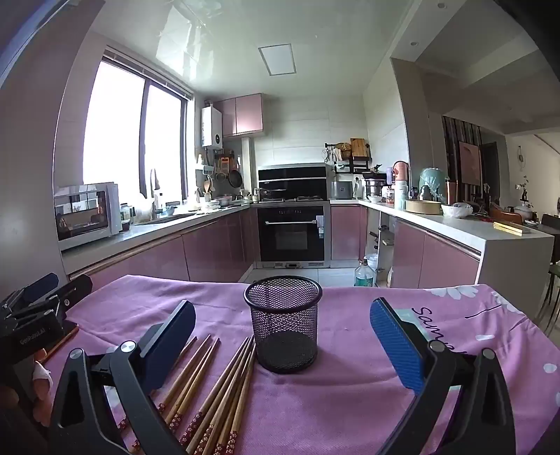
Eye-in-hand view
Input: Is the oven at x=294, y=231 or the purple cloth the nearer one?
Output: the purple cloth
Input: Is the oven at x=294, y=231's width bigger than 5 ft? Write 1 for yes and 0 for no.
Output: 0
